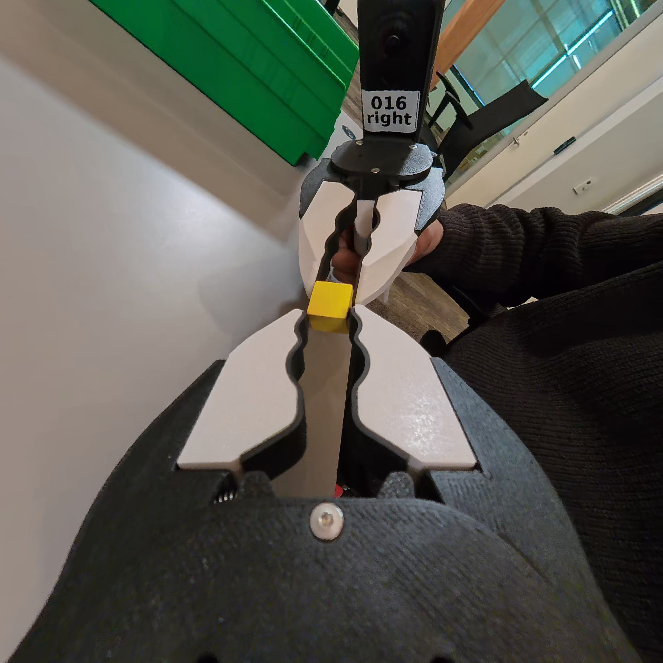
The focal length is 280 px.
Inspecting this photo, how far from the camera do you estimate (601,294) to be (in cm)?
27.1

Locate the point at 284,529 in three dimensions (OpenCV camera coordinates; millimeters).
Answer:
(-8, 35, 49)

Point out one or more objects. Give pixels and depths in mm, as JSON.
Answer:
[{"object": "grey table", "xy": [107, 287], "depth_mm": 160}, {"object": "yellow cube", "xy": [329, 305], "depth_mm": 139}]

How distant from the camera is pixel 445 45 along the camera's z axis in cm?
202.6

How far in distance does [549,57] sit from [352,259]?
20.507 ft

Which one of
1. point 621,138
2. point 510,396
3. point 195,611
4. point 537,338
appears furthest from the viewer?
point 621,138

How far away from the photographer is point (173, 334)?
0.560 ft

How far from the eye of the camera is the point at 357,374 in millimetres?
264

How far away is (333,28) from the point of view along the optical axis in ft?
1.248

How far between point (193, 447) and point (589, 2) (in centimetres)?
649.3

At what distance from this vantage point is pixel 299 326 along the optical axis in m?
0.114

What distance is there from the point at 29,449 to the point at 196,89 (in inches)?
14.04

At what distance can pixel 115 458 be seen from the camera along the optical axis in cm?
13.0

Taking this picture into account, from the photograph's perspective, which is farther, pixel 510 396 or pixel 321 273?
pixel 510 396

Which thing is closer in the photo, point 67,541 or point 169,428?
point 169,428

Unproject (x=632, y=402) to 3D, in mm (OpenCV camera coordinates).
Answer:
(221, 52, 204)

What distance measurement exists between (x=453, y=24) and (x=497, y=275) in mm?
2707

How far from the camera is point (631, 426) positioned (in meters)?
0.196
